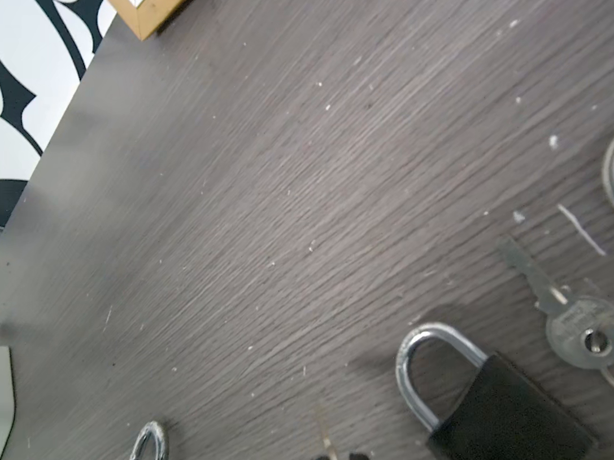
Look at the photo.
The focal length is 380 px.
Q1. In this image, which is closer: point (313, 373) or the black padlock seen at (499, 444)?
A1. The black padlock seen at (499, 444).

Q2. The loose key seen at (580, 332) — depth? Roughly is fine.
A2. 9 centimetres.

Q3. Are the camera and point (392, 131) separated by more than 9 centimetres? Write 1 for yes and 0 for no.
A3. 1

Q4. Camera-to-point (368, 100) range? Roughly is fine.
A4. 16 centimetres.

Q5. Which is closest to the camera between point (4, 410) and point (229, 176)?
A5. Point (229, 176).

Q6. Depth reading at point (298, 316)? Roughly is fine.
A6. 16 centimetres.

